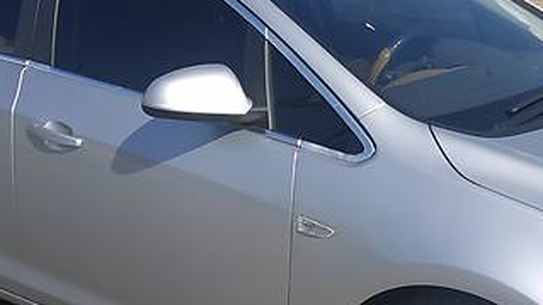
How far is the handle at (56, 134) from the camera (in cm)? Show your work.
Endpoints: (32, 124), (80, 148)
Actual size ≈ 15.3 cm
Size in the image = √((80 − 32)² + (148 − 124)²) = 54 px
Focal length ≈ 940 px
Depth = focal length × actual size ÷ size in the image = 940 × 15.3 ÷ 54 = 266.3 cm
